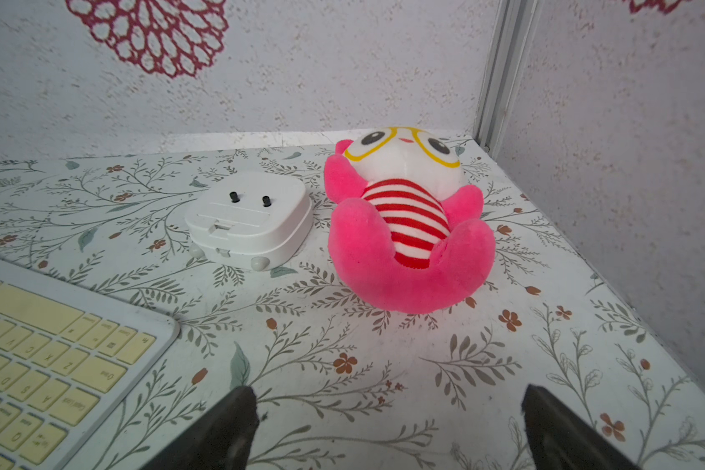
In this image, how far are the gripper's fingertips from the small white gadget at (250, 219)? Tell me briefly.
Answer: 19.3 centimetres away.
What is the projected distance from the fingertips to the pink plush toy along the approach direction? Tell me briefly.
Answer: Still 10.5 centimetres.
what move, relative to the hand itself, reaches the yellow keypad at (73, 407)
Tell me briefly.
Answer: Estimate: 18.9 centimetres left, 6.6 centimetres down and 4.3 centimetres forward.
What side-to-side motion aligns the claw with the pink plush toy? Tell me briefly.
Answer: Roughly 1.2 centimetres right for the pink plush toy.
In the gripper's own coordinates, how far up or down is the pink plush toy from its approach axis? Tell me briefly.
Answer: Approximately 0.8 centimetres up.
